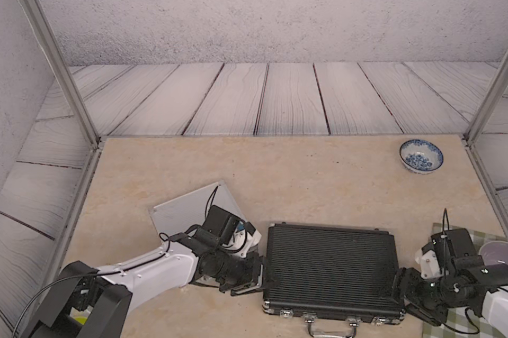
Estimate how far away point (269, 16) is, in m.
0.982
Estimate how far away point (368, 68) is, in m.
1.091
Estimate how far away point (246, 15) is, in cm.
97.5
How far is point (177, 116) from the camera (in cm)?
122.7
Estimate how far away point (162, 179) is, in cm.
113.8
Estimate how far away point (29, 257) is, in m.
0.933
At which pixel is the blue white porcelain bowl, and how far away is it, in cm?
(422, 157), 115.7 cm
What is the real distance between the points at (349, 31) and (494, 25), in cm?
35.5
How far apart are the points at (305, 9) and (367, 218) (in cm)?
54.9
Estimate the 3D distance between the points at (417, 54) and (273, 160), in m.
0.485
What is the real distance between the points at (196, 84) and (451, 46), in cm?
68.8
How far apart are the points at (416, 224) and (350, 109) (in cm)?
38.7
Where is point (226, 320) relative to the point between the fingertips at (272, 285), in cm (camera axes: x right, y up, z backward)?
-9.8, -8.3, -2.2
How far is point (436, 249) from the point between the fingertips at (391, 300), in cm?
18.9
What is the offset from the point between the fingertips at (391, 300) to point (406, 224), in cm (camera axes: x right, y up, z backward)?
10.1, 13.1, -19.6
